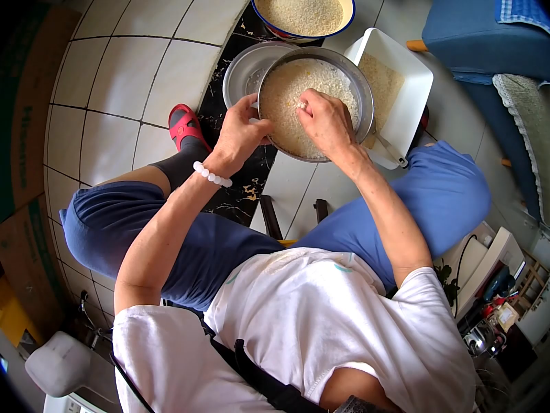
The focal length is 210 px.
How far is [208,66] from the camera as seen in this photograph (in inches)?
20.58

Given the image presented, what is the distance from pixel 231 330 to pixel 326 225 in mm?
280

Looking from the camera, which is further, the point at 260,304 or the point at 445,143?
the point at 445,143

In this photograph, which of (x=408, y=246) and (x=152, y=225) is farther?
(x=408, y=246)

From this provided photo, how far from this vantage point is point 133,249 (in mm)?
214

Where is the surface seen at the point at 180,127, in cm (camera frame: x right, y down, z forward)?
(-26.6, -22.0, 51.6)

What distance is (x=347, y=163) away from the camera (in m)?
0.274

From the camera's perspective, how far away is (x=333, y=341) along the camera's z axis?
0.206 metres

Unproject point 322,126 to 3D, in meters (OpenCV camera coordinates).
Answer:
(0.064, -0.109, 0.268)

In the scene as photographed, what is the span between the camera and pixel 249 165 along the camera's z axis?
63.3 cm

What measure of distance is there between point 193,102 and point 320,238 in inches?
21.17

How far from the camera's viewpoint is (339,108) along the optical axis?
25.7 cm

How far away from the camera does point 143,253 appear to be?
0.708 feet

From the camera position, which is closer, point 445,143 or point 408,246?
point 408,246

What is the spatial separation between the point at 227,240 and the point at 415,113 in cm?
55.6

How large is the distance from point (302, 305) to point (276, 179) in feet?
1.480

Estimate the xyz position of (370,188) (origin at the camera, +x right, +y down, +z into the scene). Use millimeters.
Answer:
(134, -25, 274)

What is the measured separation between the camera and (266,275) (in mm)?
315

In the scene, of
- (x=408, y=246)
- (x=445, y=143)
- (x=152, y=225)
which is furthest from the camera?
(x=445, y=143)

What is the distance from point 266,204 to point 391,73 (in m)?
0.579

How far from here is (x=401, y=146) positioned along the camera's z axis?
1.539 feet

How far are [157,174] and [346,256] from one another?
390 mm

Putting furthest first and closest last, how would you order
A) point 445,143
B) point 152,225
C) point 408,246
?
point 445,143, point 408,246, point 152,225
